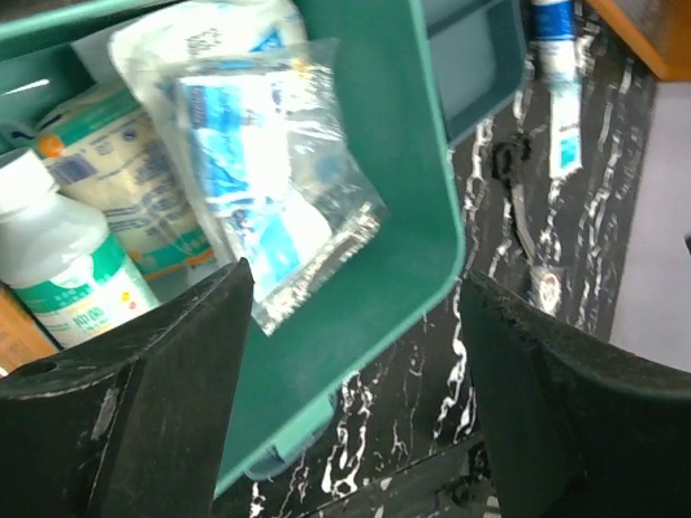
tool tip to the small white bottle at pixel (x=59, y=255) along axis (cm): 3
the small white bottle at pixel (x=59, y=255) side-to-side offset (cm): 12 to the left
